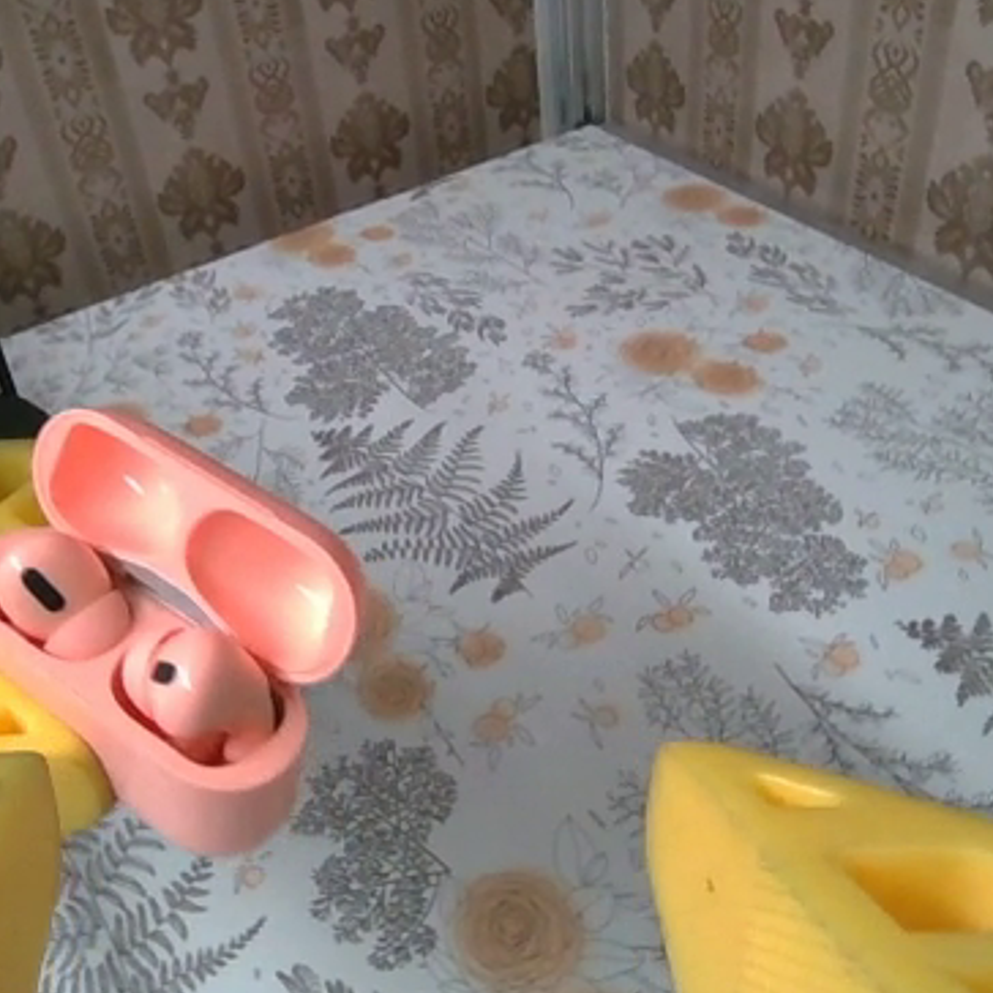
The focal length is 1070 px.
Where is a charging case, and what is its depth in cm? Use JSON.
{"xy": [173, 516], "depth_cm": 15.7}
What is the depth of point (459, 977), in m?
0.330
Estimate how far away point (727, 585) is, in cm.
44.0
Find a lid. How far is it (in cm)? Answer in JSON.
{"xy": [124, 486], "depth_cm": 16.4}
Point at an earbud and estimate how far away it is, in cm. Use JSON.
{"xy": [50, 585], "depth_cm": 15.2}
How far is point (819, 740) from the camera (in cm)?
37.6
